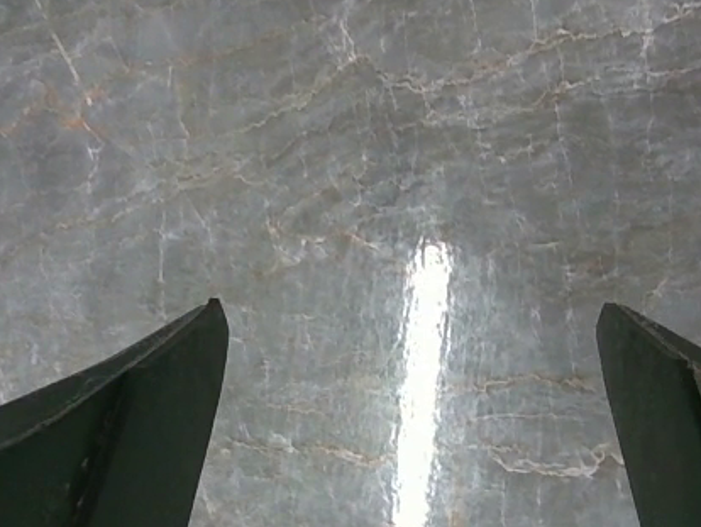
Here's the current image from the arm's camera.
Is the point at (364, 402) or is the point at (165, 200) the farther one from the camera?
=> The point at (165, 200).
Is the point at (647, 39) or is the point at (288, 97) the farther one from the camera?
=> The point at (288, 97).
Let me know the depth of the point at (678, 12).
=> 21.1 cm.
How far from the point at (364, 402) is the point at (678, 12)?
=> 18.5 cm.
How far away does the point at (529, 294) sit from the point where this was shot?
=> 23.7 cm.
